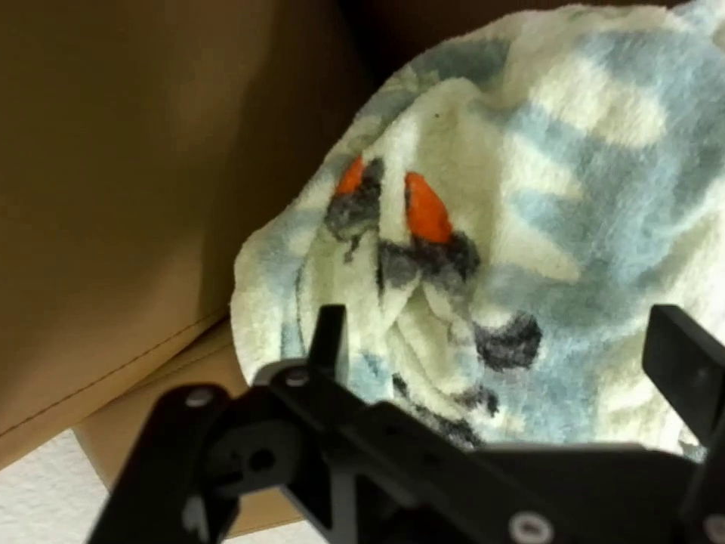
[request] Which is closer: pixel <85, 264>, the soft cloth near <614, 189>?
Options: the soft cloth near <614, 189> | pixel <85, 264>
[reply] the soft cloth near <614, 189>
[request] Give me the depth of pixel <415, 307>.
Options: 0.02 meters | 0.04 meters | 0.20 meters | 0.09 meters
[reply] 0.20 meters
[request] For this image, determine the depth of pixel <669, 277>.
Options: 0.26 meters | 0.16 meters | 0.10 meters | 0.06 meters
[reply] 0.16 meters
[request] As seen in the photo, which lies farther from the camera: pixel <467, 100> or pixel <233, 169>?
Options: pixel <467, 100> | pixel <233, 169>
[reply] pixel <233, 169>
